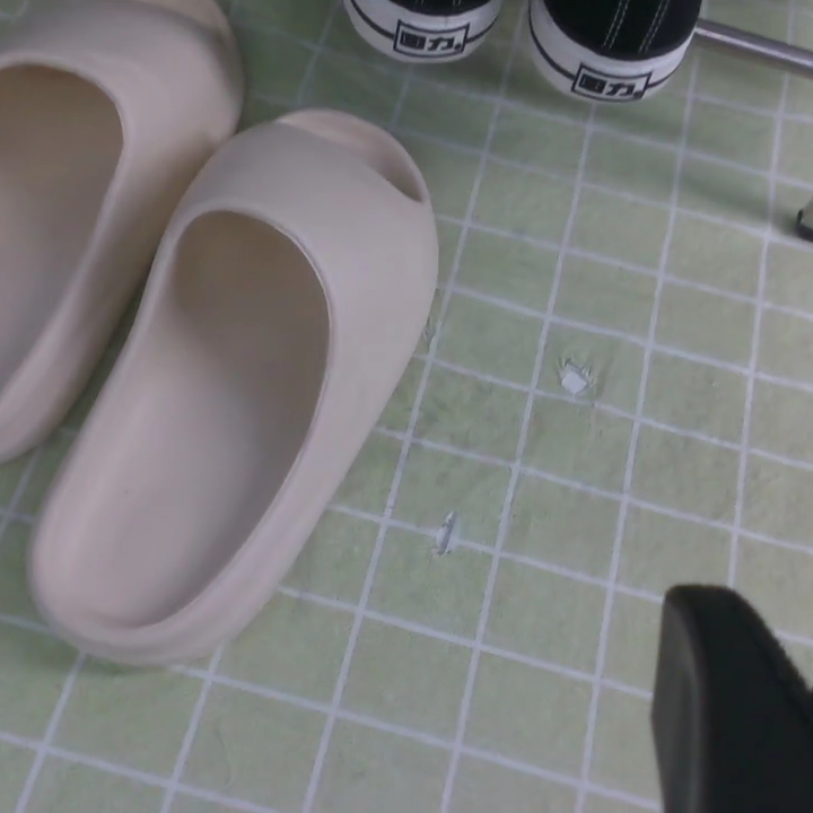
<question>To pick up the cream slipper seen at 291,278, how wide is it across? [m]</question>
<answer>0.102 m</answer>
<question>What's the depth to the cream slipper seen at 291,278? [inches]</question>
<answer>17.8 in</answer>
